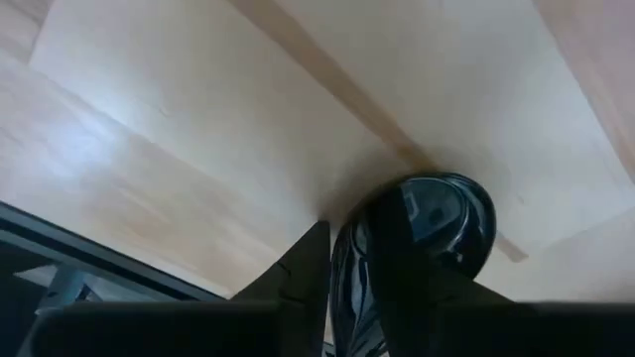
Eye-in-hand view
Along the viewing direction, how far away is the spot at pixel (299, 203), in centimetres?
I'd estimate 9.9 cm.
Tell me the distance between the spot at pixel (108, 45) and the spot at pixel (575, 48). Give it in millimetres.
100 mm or so.
